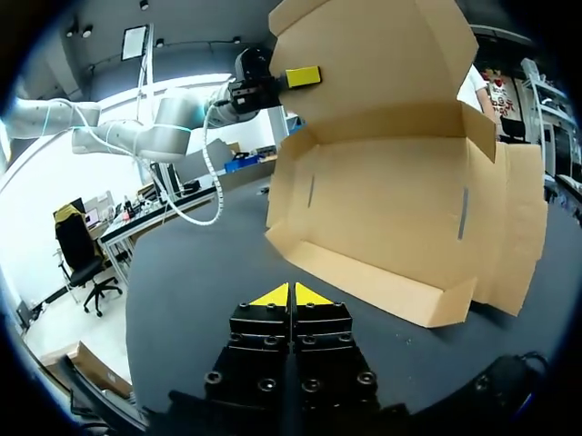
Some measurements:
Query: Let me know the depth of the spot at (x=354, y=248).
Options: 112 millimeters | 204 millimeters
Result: 204 millimeters
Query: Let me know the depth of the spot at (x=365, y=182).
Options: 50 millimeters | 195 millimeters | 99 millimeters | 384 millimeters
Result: 195 millimeters
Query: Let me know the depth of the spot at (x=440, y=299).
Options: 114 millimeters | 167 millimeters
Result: 114 millimeters
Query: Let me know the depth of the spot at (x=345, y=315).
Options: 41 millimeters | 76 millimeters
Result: 76 millimeters
